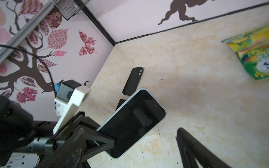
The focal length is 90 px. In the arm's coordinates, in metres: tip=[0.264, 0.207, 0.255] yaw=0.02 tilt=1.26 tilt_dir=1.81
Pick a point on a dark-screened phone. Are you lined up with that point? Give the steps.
Dark-screened phone: pixel (132, 122)
Spot straight below the gripper: (181, 155)
Offset right in the picture ≈ -0.043 m
Offset up in the picture ≈ 0.040 m
Picture right, in the arm's axes = (cos(yaw), sin(yaw)) = (cos(0.02), sin(0.02)) = (1.000, 0.020)
Picture up, in the arm's axes = (-sin(yaw), cos(yaw)) = (-0.020, 1.000)
Move = offset right × picture right + offset up × picture up = -0.043 × (1.000, 0.020) + 0.040 × (-0.020, 1.000) = (-0.044, 0.039) m
New position = tip + move = (0.264, 0.207) + (-0.044, 0.039) = (0.220, 0.246) m
Distance to move = √((-0.044)² + 0.039²) = 0.059 m
Lined up (within 0.02 m)? 0.059 ≥ 0.02, so no
